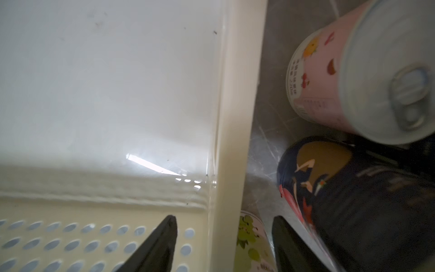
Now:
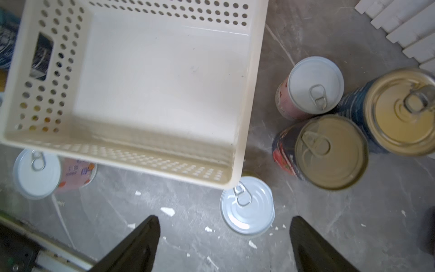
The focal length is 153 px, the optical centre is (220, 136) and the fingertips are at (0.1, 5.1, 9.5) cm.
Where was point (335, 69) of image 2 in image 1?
out of view
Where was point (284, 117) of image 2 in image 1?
[302, 119]
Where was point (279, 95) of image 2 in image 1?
[299, 80]
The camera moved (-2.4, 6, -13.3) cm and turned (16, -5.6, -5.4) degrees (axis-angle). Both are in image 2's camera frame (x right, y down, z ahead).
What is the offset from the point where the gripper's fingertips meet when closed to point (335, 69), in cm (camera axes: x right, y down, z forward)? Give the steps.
Match in image 1: out of view, so can't triangulate
Estimated depth ≈ 20.1 cm
Right of the camera ≈ 15.2 cm
Down from the camera ≈ -8.3 cm
From the fingertips = (right, down, depth) − fingertips = (15.2, -8.3, 20.1) − (0.1, 5.1, 9.5) = (15.1, -13.4, 10.6) cm
Between the fingers? no
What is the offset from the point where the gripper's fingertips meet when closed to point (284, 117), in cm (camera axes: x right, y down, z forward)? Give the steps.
Match in image 1: (302, 119)
Lens distortion: small
With the camera's turn undone = (302, 119) rotated by (-16, 5.6, 5.4) degrees = (323, 172)
Shift in y = 172 − 117 = 55 px
Pixels from centre = 172 − 136 = 36 px
Depth = (focal length × move down − pixels from centre × move ahead) / shift = (153 × 6 − 36 × (-13.3)) / 55 = (918 − (-478.8)) / 55 = 1396.8 / 55 = 25.4 cm
Right of the camera ≈ 10.7 cm
Down from the camera ≈ -3.0 cm
From the fingertips = (right, down, depth) − fingertips = (10.7, -3.0, 25.4) − (0.1, 5.1, 9.5) = (10.6, -8.1, 15.9) cm
Between the fingers? no
